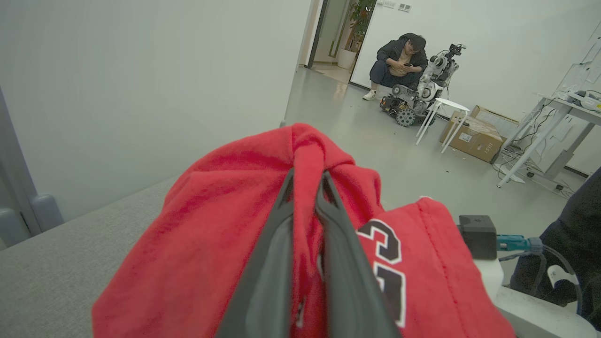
how much further is the surface at (400, 46) than the cardboard box at (478, 134) from the cam
(A) 1.02 m (B) 0.44 m (C) 1.55 m (D) 0.67 m
D

What's the camera's distance to the person at (399, 59)?
(A) 5.33 m (B) 3.20 m
B

What is the Euclidean distance between the surface at (321, 84) and the surface at (424, 172)?
(A) 4.20 m (B) 2.32 m (C) 0.71 m (D) 1.28 m
B

If you measured straight from the surface at (500, 122) to the surface at (400, 46) with a ruler, what would you get?
(A) 3.43 m (B) 1.81 m (C) 6.51 m (D) 12.35 m
B

distance camera the surface at (321, 84)
(A) 3.65 m (B) 1.48 m (C) 2.33 m (D) 5.73 m
A

Compared with the surface at (193, 75), is the surface at (424, 172) closer to the camera?
(A) No (B) Yes
A

